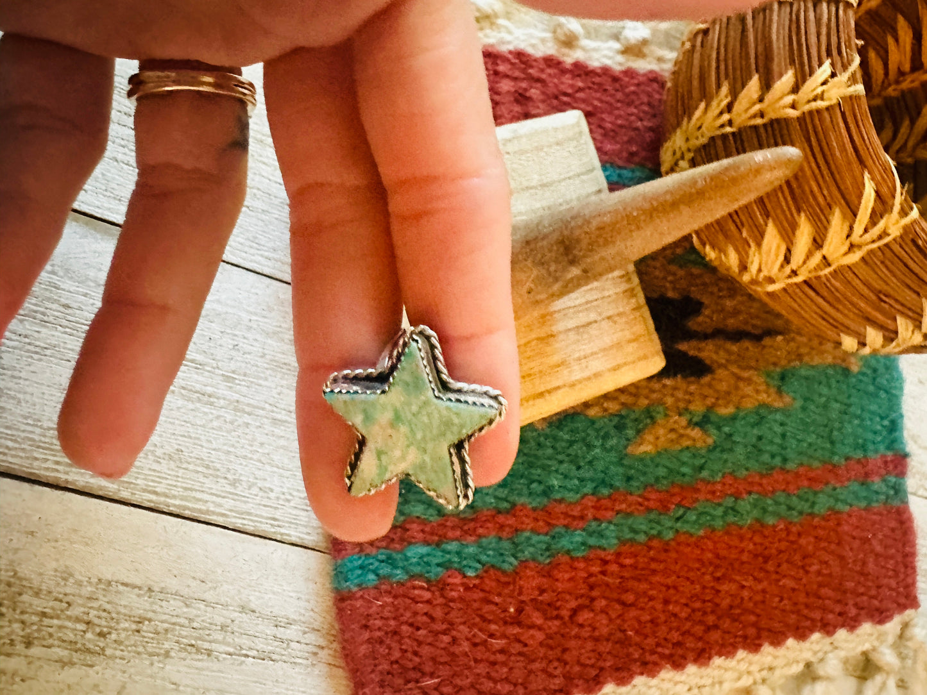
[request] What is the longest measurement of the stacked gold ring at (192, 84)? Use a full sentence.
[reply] The real-world length of the stacked gold ring at (192, 84) comes to approximately 2.1 centimetres.
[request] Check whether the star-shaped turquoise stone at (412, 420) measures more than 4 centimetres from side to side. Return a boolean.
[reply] False
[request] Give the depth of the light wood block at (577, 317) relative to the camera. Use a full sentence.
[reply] The light wood block at (577, 317) is at a depth of 19.9 centimetres.
